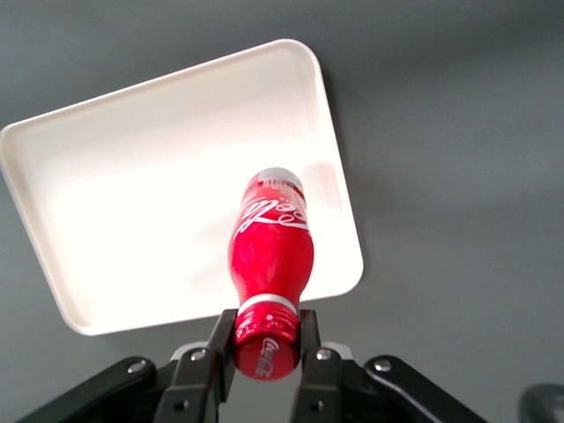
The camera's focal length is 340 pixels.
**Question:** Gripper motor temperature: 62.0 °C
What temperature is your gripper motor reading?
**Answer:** 62.0 °C

**Question:** which is nearer, the tray at x=133, y=204 or the bottle at x=270, y=250
Reply in plain English.
**Answer:** Between the tray at x=133, y=204 and the bottle at x=270, y=250, the lens is nearest to the bottle.

**Question:** whether the surface at x=49, y=239 is farther from the viewer than the surface at x=532, y=139
Write 1 for yes and 0 for no.
**Answer:** 1

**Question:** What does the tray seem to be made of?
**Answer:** Smooth plastic, it seems.

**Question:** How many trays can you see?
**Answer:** There is one tray.

**Question:** Are the camera and the surface at x=144, y=226 less than 60 centimetres apart? Write 1 for yes and 0 for no.
**Answer:** 1

**Question:** Checking: how far is the surface at x=290, y=67 from my camera right now (cm)? Reply in plain English.
**Answer:** The surface at x=290, y=67 appears at a camera distance of 33.4 centimetres.

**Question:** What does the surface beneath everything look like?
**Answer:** It is a plain, smooth grey surface.

